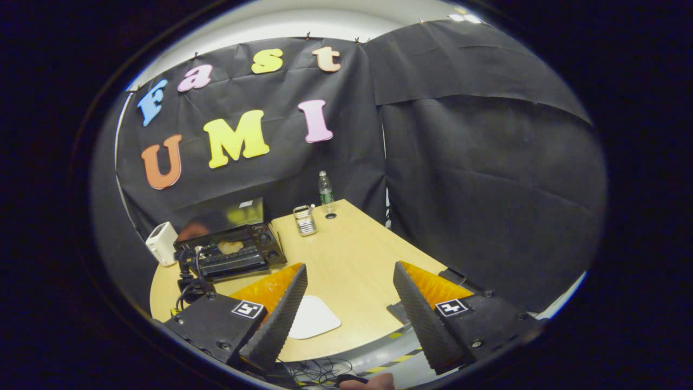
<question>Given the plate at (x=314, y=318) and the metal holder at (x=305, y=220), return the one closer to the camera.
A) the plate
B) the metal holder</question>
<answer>A</answer>
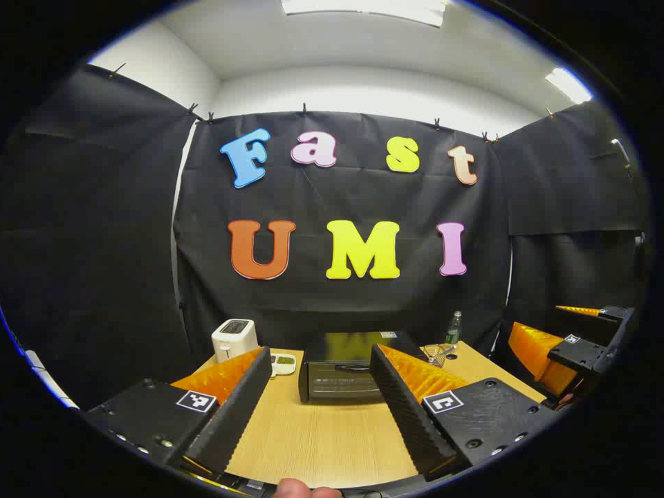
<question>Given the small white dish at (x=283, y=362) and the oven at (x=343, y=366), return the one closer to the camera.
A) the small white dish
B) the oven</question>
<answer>B</answer>
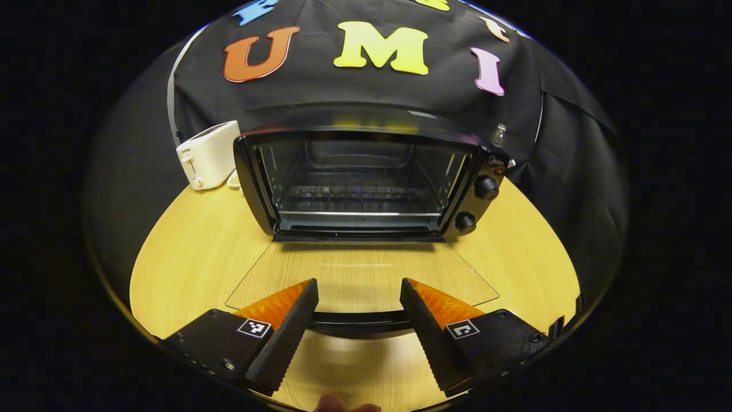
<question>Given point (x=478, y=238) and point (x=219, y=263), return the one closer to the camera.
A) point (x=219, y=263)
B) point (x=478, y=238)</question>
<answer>A</answer>
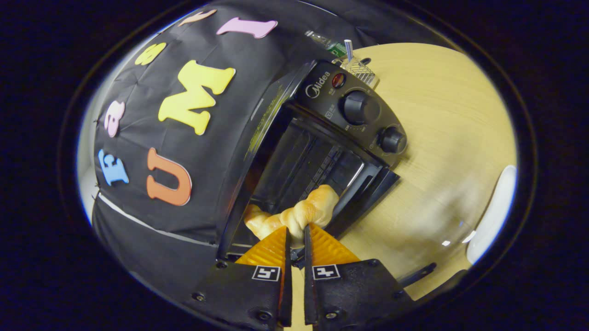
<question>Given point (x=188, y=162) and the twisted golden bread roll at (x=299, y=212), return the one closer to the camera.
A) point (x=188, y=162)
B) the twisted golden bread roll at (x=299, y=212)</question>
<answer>B</answer>
